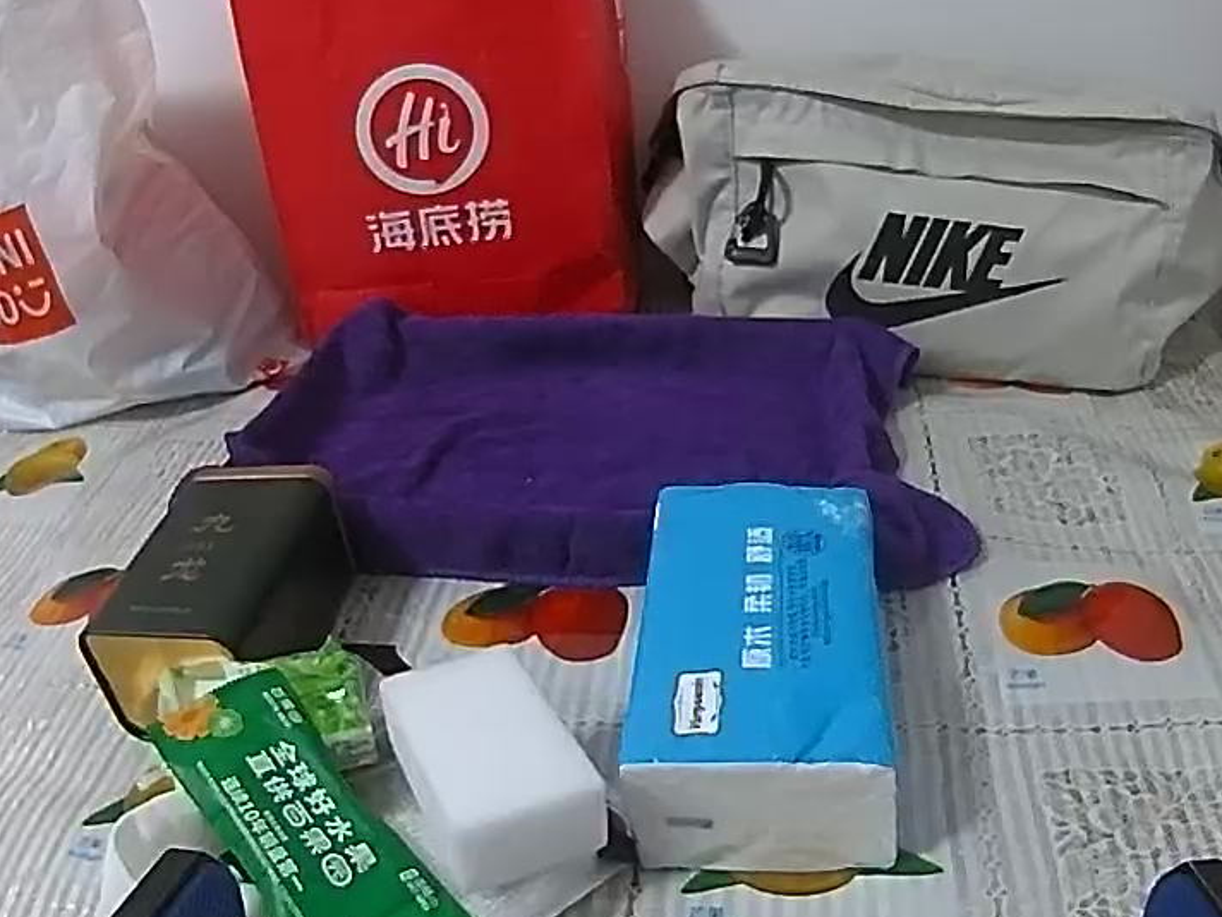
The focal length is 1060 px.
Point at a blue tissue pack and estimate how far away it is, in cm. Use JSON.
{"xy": [754, 758], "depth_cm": 32.1}
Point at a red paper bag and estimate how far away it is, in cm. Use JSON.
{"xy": [438, 83], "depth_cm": 57.5}
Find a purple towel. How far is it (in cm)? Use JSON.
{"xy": [477, 449], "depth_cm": 57.6}
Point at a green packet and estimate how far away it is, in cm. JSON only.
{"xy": [362, 912], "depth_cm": 29.8}
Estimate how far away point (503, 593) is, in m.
0.484
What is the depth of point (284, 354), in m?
0.688
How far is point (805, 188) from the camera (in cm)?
58.9
